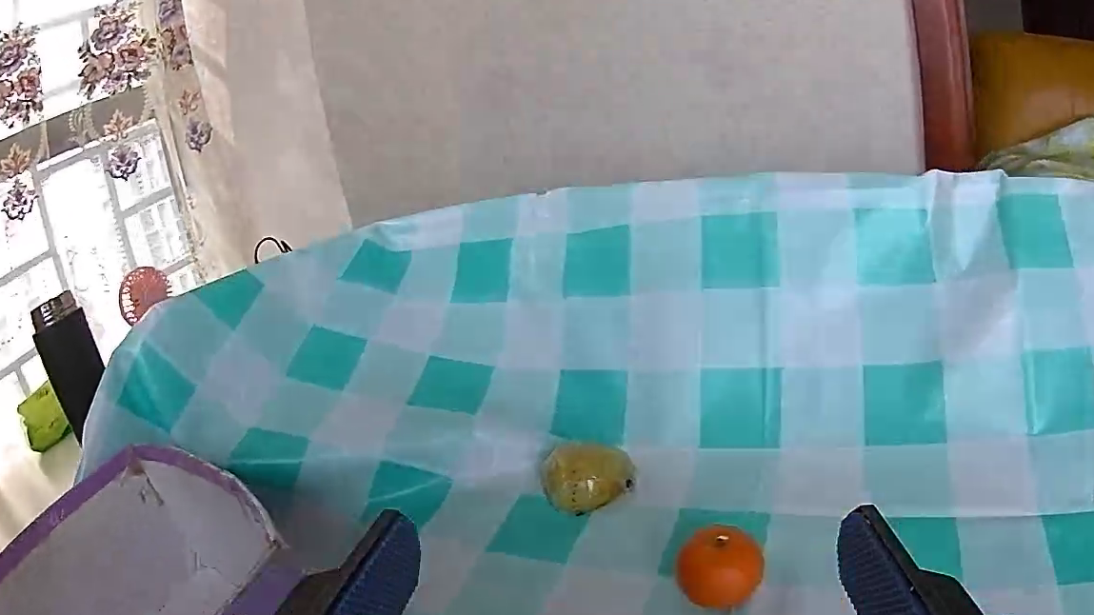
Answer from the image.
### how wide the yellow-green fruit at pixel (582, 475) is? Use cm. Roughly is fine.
6 cm

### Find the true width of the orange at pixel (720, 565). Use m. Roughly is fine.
0.04 m

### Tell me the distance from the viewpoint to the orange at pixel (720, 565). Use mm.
273 mm

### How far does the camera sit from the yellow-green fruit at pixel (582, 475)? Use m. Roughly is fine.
0.37 m

